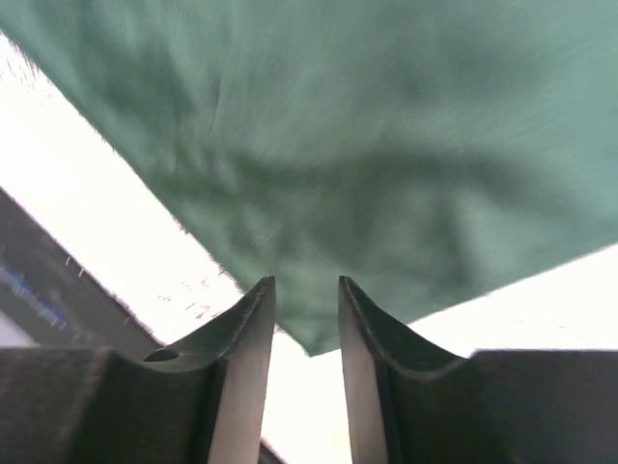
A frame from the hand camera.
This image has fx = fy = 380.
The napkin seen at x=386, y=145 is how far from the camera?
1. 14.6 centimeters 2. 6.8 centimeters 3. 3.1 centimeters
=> 1
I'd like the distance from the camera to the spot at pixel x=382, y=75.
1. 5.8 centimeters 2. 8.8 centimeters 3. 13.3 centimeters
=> 3
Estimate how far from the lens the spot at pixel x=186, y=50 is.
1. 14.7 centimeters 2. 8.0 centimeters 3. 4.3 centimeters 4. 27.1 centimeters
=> 1
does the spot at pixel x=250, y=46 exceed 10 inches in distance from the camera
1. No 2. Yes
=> 1
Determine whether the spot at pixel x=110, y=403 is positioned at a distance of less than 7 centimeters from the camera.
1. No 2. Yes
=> 2
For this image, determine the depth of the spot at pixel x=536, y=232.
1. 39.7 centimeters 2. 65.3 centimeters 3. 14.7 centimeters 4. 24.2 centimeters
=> 3
